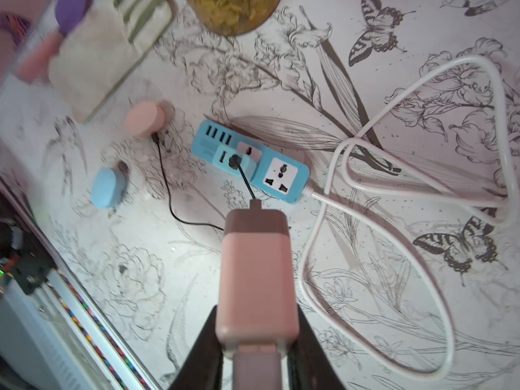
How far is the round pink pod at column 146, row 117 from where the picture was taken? 32.7 centimeters
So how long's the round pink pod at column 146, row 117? 6.4 centimeters
